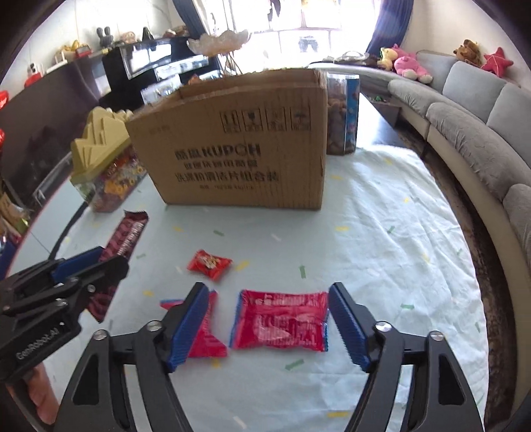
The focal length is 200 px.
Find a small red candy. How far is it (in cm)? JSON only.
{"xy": [212, 266], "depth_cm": 19.6}
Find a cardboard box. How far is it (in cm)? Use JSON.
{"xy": [244, 140], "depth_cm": 18.2}
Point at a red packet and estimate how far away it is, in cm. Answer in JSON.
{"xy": [277, 320], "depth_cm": 15.7}
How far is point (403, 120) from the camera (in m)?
1.19
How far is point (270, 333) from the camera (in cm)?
15.1
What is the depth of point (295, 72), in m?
0.23
